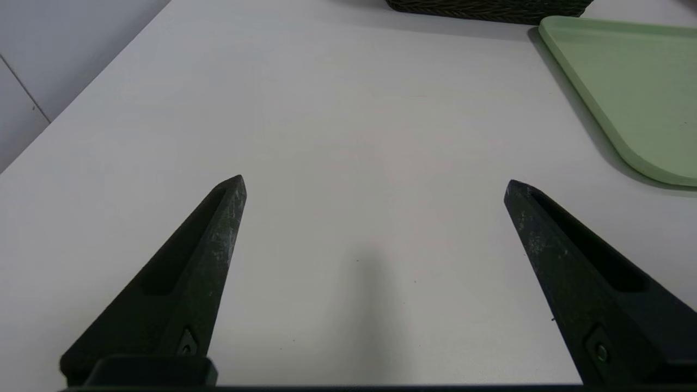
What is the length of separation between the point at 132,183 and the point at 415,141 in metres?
0.195

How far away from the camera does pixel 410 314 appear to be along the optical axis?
0.177m

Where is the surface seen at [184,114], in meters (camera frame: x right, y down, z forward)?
(-0.126, -0.065, 0.270)

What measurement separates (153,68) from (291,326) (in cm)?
26.8

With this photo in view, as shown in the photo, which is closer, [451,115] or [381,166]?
[381,166]

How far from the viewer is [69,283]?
0.175 m

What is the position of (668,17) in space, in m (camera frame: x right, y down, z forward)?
(0.431, -0.243, 0.469)

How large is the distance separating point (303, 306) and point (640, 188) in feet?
0.819

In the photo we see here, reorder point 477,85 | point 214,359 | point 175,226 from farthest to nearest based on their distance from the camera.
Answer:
1. point 477,85
2. point 175,226
3. point 214,359

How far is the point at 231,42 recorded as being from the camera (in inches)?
13.66

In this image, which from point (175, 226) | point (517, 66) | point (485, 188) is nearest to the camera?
point (175, 226)

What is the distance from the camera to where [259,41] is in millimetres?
353

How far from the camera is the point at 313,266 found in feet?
0.627

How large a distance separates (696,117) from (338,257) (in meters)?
0.348

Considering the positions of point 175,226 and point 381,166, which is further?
point 381,166

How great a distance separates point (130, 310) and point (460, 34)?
0.420 meters

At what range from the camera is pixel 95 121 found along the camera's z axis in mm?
257

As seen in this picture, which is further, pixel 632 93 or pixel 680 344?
pixel 632 93

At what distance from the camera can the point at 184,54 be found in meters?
0.327

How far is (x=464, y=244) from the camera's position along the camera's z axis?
8.17 inches

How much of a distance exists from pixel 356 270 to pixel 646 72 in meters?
0.385

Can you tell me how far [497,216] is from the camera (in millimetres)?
222

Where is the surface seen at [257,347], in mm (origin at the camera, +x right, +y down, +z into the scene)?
(-42, 69, 162)
